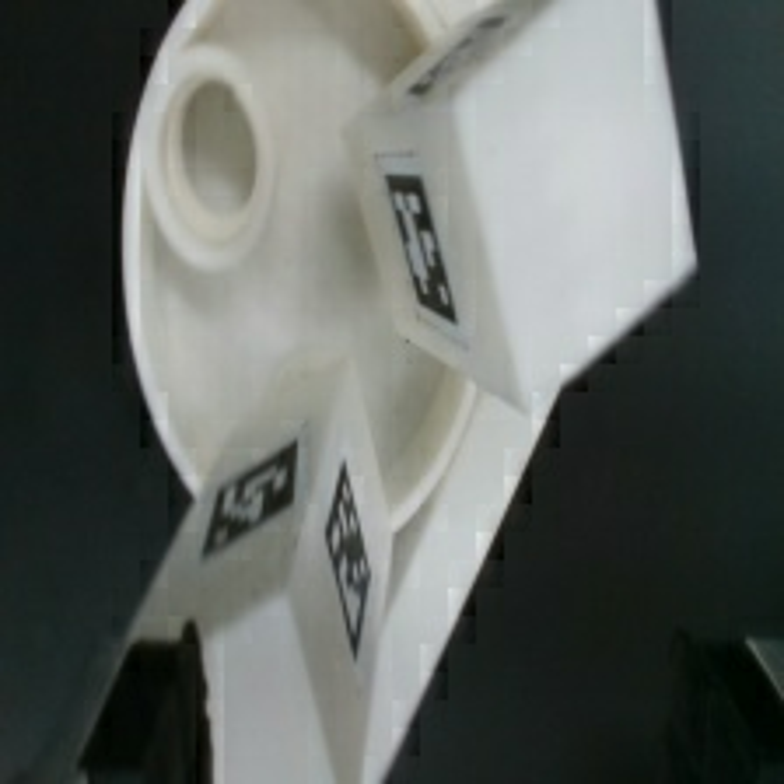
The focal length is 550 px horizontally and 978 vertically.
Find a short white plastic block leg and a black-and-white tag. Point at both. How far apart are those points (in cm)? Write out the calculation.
Short white plastic block leg: pixel (523, 194), depth ≈ 9.5 cm
Black-and-white tag: pixel (250, 498), depth ≈ 12.2 cm
Offset in the image plane ≈ 6.3 cm
Depth offset = 12.2 - 9.5 = 2.7 cm
Straight-line distance = sqrt(offset in the image plane^2 + depth offset^2) = sqrt(6.3^2 + 2.7^2) = 6.9 cm
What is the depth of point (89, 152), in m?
0.165
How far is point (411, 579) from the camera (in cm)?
17.6
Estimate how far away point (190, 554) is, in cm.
11.6
